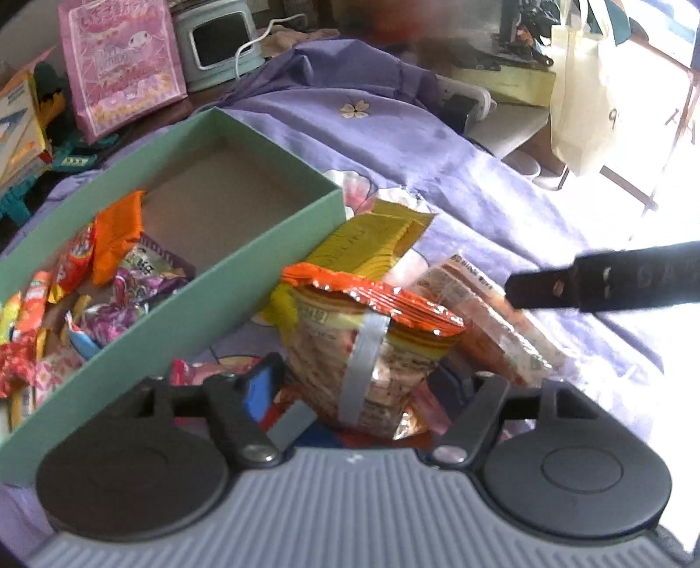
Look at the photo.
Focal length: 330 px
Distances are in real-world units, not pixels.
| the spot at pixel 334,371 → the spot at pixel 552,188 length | 1166 mm. |
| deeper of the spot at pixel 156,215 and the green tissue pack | Not in view. |
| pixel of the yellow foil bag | 372,236 |
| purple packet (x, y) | 131,289 |
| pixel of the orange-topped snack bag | 372,345 |
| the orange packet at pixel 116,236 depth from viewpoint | 241 mm. |
